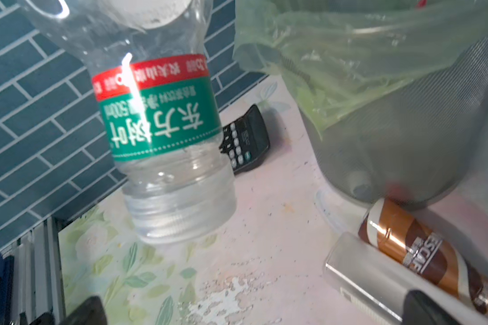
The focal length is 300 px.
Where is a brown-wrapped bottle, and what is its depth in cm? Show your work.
Location: (426, 259)
Endpoints: (436, 285), (457, 252)
Span in pixels = √((457 - 436)² + (285 - 252)²) = 39 px
True span ≈ 4.0 cm
Distance from the camera = focal length · true span / span in pixels = 300 · 4.0 / 39 = 30.8 cm
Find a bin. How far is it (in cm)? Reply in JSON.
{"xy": [417, 89], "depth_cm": 25.5}
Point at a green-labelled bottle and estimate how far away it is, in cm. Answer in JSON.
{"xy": [138, 65], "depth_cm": 9.1}
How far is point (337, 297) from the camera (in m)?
0.37
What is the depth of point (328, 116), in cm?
29.3
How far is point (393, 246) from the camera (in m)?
0.34
